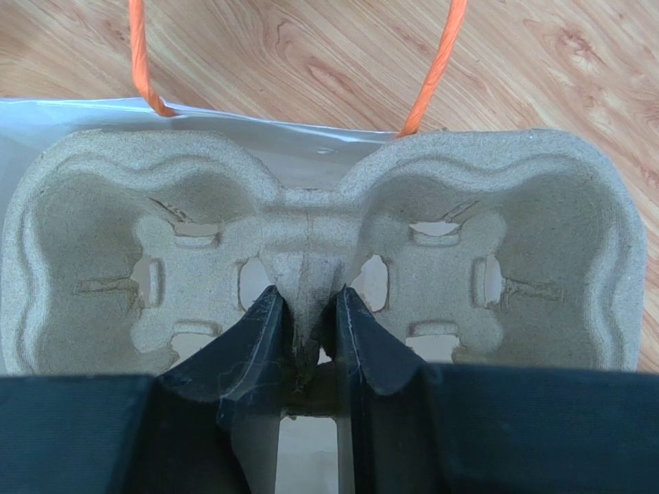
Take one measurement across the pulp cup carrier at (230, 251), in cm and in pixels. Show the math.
Real size ≈ 20.5 cm
Opposite edges: (2, 251), (645, 252)
Apparent size = √((645 − 2)² + (252 − 251)²) = 643 px
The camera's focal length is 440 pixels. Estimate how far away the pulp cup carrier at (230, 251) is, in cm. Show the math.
Depth = focal length × real size ÷ apparent size = 440 × 20.5 ÷ 643 = 14.0 cm
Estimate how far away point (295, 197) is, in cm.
12.9
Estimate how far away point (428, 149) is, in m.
0.13
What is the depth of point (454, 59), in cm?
42.2
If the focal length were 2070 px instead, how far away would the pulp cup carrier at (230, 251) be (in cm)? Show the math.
Depth = focal length × real size ÷ apparent size = 2070 × 20.5 ÷ 643 = 66.0 cm
